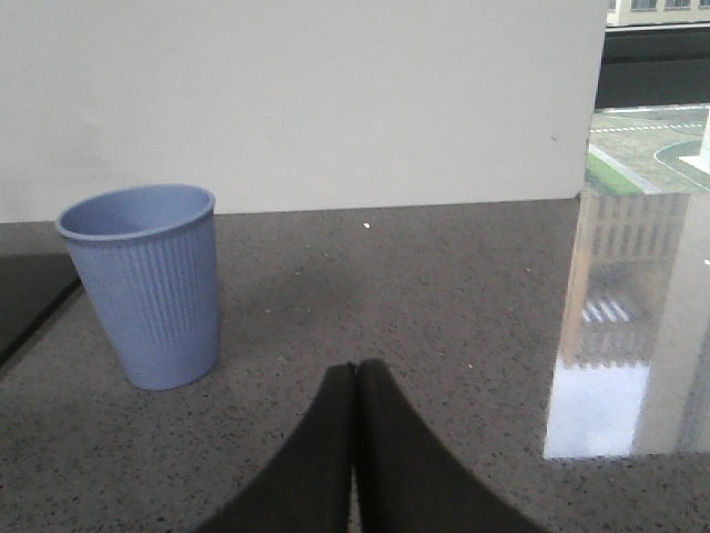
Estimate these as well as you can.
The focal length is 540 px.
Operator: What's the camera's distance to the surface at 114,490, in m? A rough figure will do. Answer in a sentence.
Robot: Relative to the camera, the surface at 114,490 sits at a depth of 0.26 m.
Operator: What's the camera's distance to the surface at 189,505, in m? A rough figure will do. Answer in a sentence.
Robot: Relative to the camera, the surface at 189,505 sits at a depth of 0.25 m.
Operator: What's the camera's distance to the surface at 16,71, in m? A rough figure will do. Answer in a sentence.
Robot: Relative to the camera, the surface at 16,71 sits at a depth of 0.52 m.
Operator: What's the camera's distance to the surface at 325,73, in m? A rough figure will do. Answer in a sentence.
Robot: Relative to the camera, the surface at 325,73 sits at a depth of 0.53 m.
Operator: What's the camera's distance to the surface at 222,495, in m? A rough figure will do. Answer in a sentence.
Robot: Relative to the camera, the surface at 222,495 sits at a depth of 0.25 m.
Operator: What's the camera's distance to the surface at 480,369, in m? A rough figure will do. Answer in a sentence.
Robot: Relative to the camera, the surface at 480,369 sits at a depth of 0.33 m.
